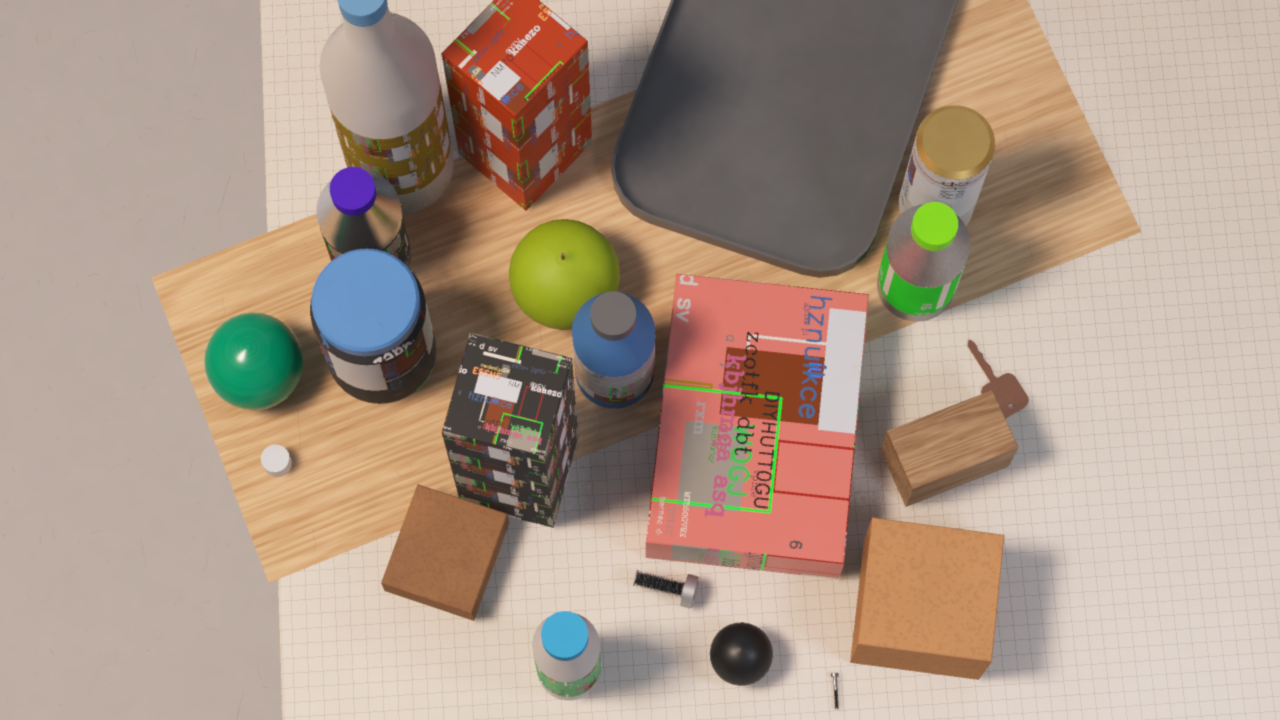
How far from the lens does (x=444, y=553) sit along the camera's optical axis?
6.131 feet

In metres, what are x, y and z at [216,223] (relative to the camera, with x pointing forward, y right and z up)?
(2.937, -0.451, 0.145)

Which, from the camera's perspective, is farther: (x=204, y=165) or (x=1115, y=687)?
(x=204, y=165)

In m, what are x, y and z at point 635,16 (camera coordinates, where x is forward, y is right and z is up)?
(2.011, -0.003, 0.250)

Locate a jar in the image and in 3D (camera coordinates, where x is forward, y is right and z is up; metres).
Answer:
[373, 326], at (1.812, -0.175, 0.022)

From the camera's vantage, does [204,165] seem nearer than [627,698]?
No

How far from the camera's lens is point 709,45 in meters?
2.001

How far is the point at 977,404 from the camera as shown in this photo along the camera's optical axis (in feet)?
6.149

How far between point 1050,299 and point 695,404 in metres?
0.274

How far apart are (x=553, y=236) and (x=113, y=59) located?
4.051ft

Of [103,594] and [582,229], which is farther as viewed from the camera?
[103,594]

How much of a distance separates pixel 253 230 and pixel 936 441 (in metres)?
1.246

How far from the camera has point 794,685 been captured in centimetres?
187.4

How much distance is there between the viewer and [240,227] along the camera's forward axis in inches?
115.60

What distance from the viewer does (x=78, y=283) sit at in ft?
9.575

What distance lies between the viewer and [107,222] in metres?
2.938

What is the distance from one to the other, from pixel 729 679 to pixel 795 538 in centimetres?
10.4

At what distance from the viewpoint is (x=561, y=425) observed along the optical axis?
1.773m
